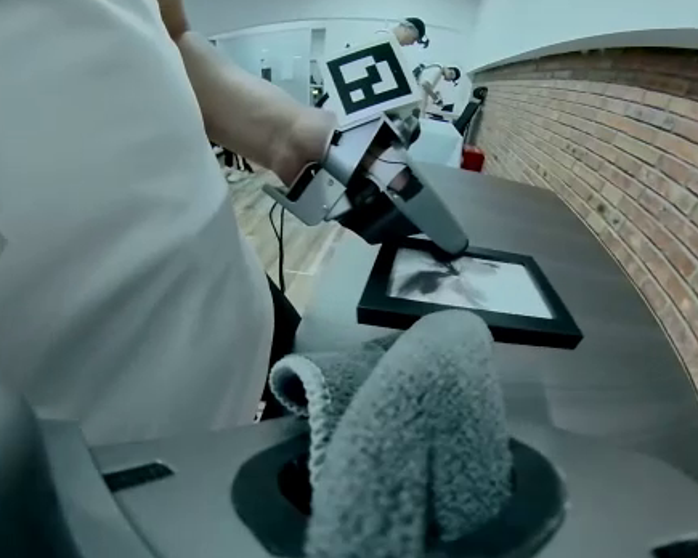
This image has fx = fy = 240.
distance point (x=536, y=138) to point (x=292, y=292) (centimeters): 180
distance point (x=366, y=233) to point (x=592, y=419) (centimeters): 41
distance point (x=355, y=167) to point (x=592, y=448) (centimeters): 45
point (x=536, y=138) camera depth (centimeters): 106
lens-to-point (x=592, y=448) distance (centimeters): 18
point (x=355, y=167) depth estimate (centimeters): 17
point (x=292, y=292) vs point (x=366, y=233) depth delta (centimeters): 132
